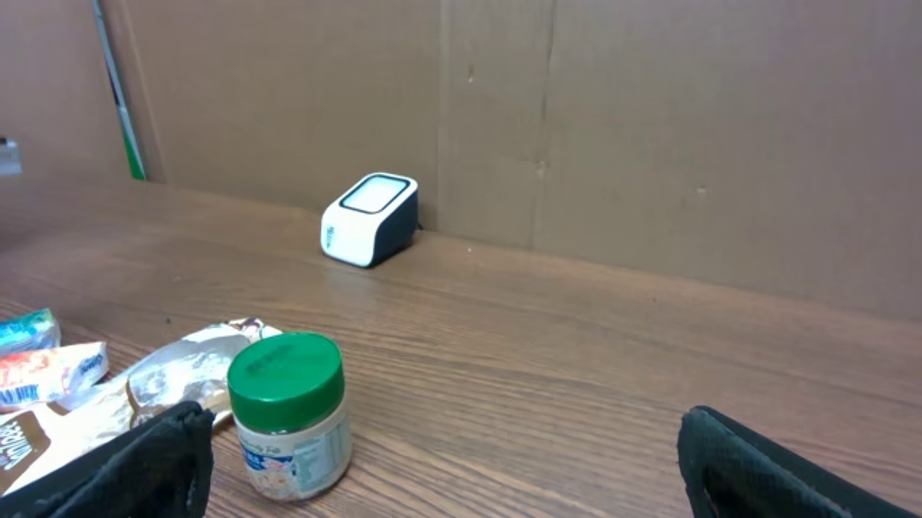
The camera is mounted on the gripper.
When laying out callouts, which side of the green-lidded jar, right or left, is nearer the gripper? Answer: right
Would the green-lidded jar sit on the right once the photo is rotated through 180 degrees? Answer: yes
